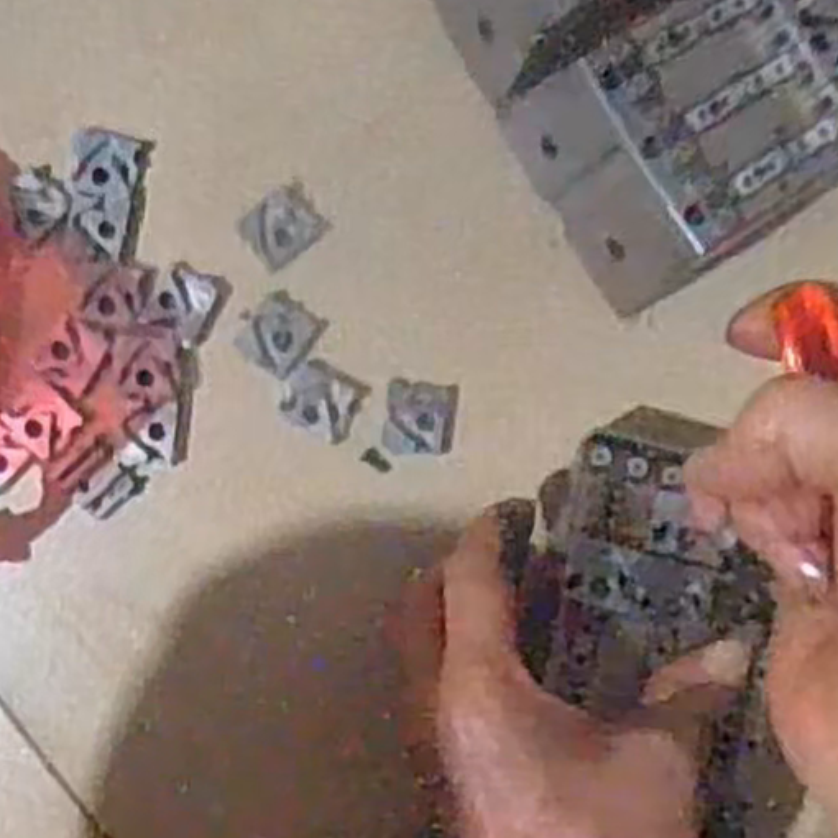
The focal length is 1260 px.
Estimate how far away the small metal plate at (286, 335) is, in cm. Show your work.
Edges: (302, 302), (254, 365)
True span ≈ 2.9 cm
Span in the image = √((302 − 254)² + (365 − 302)²) = 79 px
Depth = focal length × true span / span in the image = 1260 × 2.9 / 79 = 46.3 cm
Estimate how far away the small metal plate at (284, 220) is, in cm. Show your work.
Edges: (250, 249), (314, 201)
True span ≈ 3.0 cm
Span in the image = √((314 − 250)² + (249 − 201)²) = 80 px
Depth = focal length × true span / span in the image = 1260 × 3.0 / 80 = 47.2 cm
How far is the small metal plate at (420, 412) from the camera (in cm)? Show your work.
Edges: (420, 380), (420, 455)
True span ≈ 2.8 cm
Span in the image = 455 − 380 = 75 px
Depth = focal length × true span / span in the image = 1260 × 2.8 / 75 = 47.0 cm
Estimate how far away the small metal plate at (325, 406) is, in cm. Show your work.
Edges: (284, 380), (356, 419)
True span ≈ 3.0 cm
Span in the image = √((356 − 284)² + (419 − 380)²) = 82 px
Depth = focal length × true span / span in the image = 1260 × 3.0 / 82 = 46.1 cm
